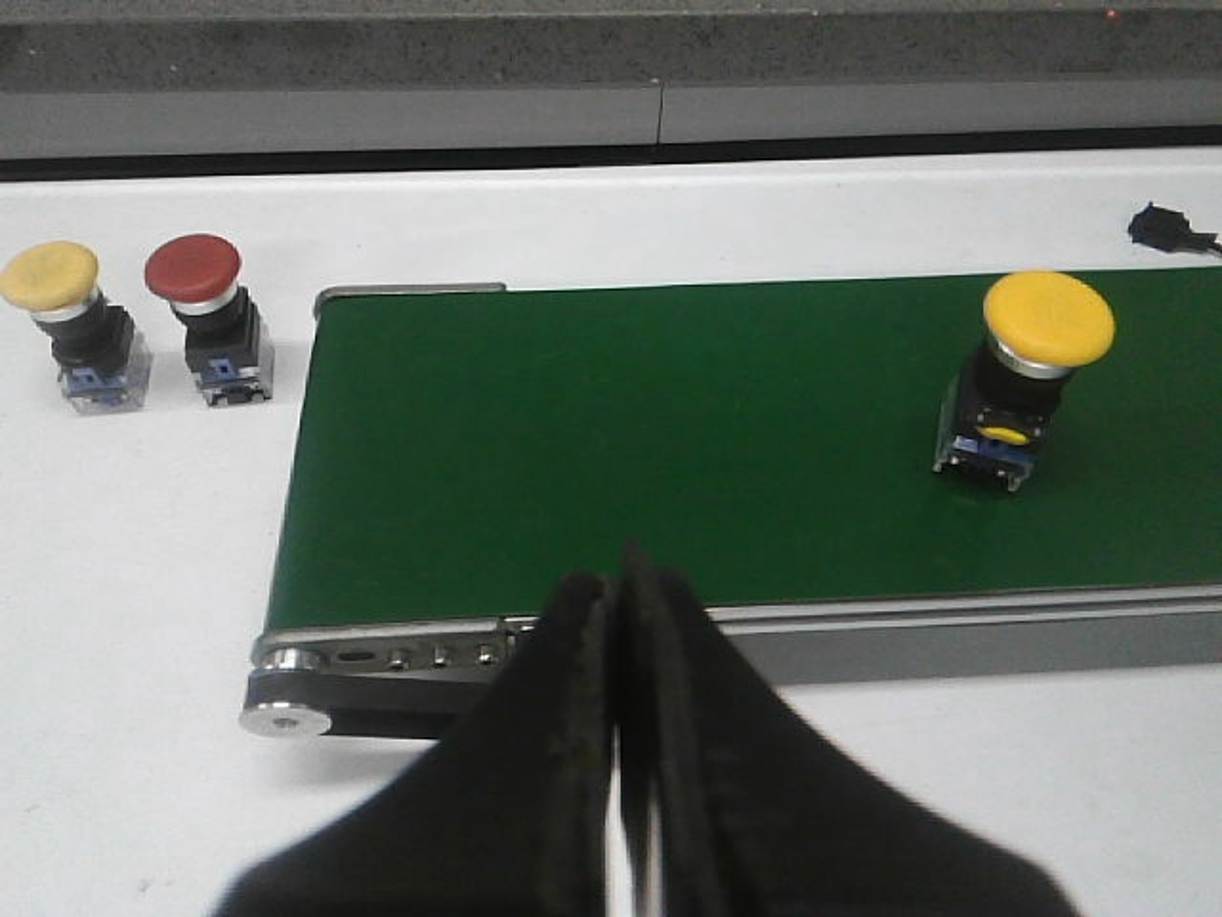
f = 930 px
### If the image is rotated 180 degrees, which side of the red button near (193, 268) does the yellow button near (1041, 314) end up on: right or left?
(1) left
(2) right
(1) left

### The red button near (193, 268) is not as close as the yellow button near (1041, 314) to which side edge of the photo, right or left?
(1) left
(2) right
(2) right

